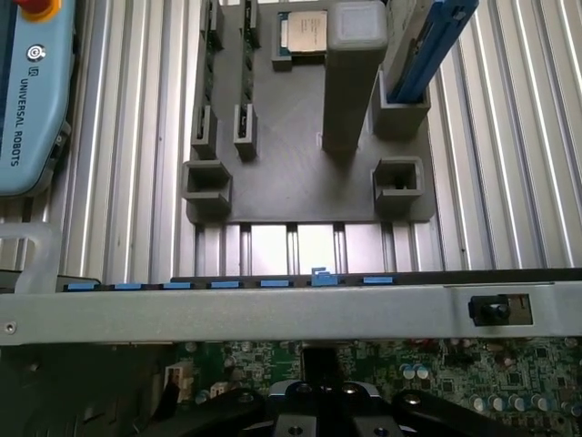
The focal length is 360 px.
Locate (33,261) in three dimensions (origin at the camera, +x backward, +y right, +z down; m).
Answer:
(-0.160, -0.116, 0.018)

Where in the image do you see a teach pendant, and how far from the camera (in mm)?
(27, 101), 303 mm

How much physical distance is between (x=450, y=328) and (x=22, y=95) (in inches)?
14.54

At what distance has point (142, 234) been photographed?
310mm

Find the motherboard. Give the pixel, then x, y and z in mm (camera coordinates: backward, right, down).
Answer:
[455,373], at (-249, 115, 106)

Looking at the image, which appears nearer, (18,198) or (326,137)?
(326,137)

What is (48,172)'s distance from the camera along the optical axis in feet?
1.015

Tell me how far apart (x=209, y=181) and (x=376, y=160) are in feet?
0.469

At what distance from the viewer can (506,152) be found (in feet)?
1.012

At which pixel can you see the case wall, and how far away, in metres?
(274, 314), 0.118 metres

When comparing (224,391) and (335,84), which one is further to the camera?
(224,391)

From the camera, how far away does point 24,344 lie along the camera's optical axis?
124mm

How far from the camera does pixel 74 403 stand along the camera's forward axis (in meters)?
0.163

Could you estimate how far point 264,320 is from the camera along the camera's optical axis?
0.118 meters

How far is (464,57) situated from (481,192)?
133 mm

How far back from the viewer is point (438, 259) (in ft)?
0.950

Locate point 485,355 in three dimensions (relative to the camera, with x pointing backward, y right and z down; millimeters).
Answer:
(-250, 137, 94)

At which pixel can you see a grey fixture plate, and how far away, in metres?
(300, 174), 0.308 metres

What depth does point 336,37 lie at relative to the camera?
0.174 m

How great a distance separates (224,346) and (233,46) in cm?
26.7

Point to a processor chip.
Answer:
(300, 34)
